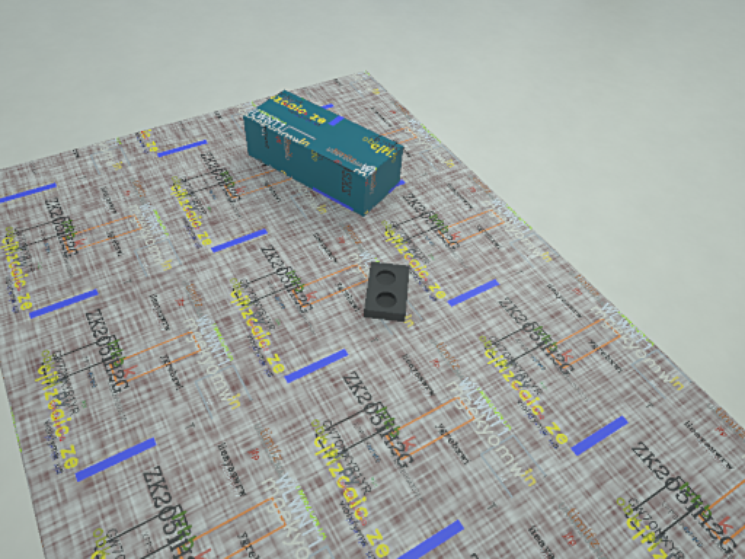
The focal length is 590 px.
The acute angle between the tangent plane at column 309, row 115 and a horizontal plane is 0 deg.
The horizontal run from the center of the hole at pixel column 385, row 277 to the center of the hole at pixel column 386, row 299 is 28mm.
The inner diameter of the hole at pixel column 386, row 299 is 20mm.
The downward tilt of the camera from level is 49 deg.
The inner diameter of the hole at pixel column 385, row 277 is 20mm.
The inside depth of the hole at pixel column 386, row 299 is 7mm.
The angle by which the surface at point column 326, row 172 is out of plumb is 0 deg.
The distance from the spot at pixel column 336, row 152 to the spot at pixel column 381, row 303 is 184mm.
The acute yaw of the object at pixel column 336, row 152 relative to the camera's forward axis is 58 deg.
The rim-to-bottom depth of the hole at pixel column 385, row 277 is 5mm.
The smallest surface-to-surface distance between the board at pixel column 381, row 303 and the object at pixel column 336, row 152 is 77mm.
